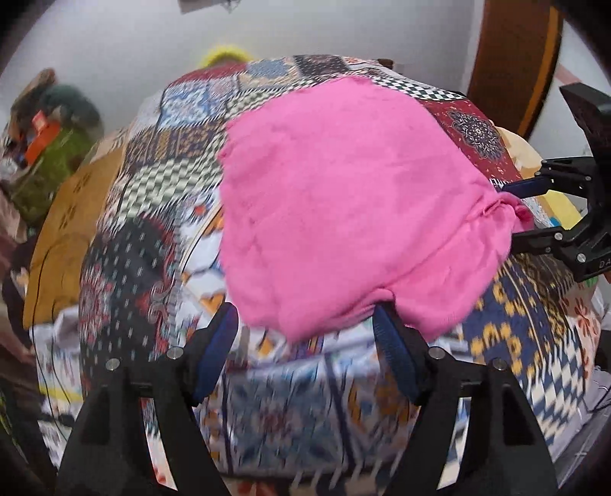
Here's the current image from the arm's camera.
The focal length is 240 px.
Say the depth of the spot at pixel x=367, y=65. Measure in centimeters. About 53.0 cm
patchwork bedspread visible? Yes
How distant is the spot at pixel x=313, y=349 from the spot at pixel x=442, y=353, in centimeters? About 6.7 cm
